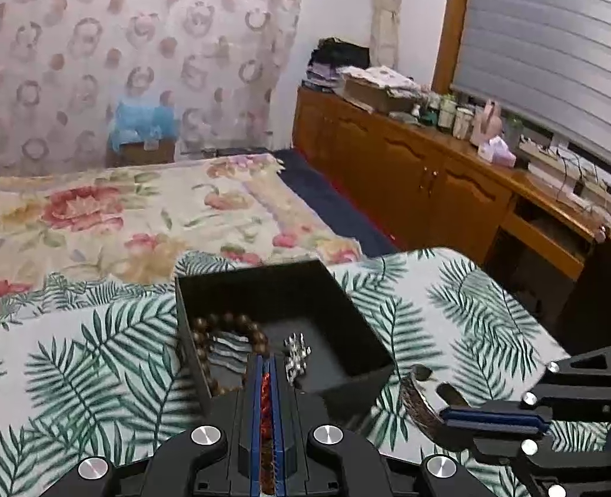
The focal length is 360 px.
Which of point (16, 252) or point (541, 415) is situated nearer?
point (541, 415)

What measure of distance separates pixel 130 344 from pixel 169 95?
1901mm

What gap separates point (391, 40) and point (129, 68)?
1509mm

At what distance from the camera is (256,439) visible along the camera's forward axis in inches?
3.08

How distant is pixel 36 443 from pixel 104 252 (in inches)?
27.96

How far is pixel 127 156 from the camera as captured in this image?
1617mm

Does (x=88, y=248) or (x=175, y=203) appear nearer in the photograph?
(x=88, y=248)

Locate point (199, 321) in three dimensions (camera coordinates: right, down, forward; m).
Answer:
(-0.086, 0.059, 0.283)

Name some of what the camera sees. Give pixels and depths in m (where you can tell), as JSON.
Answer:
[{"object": "wooden cabinet", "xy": [431, 173], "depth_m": 1.499}, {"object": "flowered blanket", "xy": [113, 220], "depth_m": 0.927}, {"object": "window blind", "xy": [584, 38]}, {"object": "leaf-print cloth", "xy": [43, 403], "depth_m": 0.198}]

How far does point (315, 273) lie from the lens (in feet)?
1.05

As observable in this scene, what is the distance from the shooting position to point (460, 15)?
158.3 centimetres

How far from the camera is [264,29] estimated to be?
1.83 m

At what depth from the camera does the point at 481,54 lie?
1.58 m

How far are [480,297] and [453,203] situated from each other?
1.11m

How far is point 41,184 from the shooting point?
101.3cm

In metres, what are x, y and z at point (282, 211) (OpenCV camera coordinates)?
(-0.072, -0.117, 1.137)

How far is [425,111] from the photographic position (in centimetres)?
176.3

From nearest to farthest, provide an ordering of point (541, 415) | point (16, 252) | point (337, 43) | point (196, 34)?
point (541, 415), point (16, 252), point (196, 34), point (337, 43)
